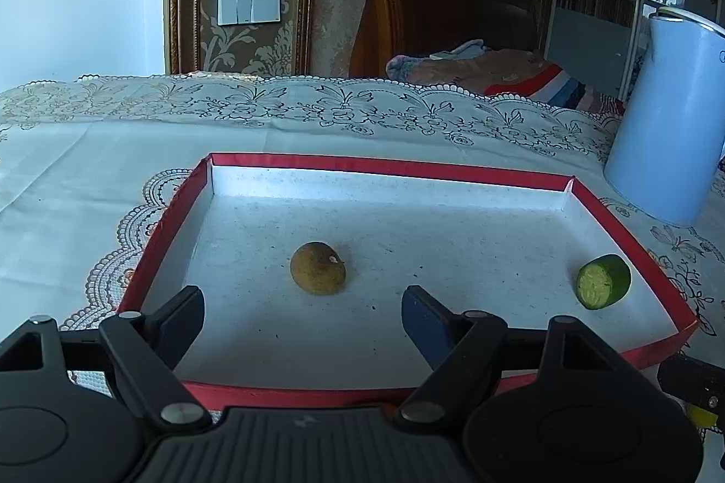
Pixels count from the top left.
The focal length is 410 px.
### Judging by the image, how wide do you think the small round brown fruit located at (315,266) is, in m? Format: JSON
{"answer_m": 0.029}

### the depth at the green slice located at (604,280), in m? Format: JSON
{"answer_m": 0.200}

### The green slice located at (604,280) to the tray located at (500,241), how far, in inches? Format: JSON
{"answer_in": 3.4}

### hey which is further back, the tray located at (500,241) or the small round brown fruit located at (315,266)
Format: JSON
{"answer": "tray"}

